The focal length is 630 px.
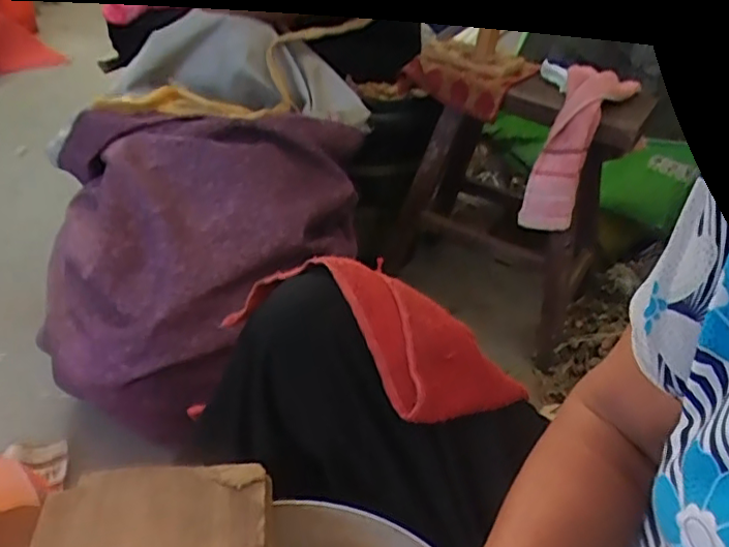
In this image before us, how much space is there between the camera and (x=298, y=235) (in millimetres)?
745

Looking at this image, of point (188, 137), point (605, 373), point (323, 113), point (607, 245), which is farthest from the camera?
point (607, 245)

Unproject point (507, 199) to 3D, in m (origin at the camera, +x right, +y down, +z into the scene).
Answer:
(0.283, -0.148, 1.258)

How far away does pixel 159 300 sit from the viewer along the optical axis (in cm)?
66.1

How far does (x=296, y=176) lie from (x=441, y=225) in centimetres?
46.0

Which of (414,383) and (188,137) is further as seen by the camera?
(188,137)

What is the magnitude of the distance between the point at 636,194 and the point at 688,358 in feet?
3.158

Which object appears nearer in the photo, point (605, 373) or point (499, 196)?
point (605, 373)

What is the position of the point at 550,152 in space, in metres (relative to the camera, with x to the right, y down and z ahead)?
(0.263, -0.171, 0.895)

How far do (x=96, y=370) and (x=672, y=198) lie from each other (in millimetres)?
1044

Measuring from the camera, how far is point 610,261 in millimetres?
1228

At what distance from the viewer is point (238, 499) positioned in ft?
1.539

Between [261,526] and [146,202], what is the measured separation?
0.376 metres

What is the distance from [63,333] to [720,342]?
0.684 metres

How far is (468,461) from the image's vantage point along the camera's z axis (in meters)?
0.498

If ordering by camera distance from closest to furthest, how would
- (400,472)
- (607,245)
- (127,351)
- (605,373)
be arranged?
(605,373) → (400,472) → (127,351) → (607,245)

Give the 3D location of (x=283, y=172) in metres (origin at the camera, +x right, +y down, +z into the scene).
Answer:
(-0.098, -0.123, 0.769)

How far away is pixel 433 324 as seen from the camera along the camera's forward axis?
472 millimetres

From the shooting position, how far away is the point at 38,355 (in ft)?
3.370

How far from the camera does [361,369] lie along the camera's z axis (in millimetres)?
478

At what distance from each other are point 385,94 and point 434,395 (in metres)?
0.811

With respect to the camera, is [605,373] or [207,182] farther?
[207,182]

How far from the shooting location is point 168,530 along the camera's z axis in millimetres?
446
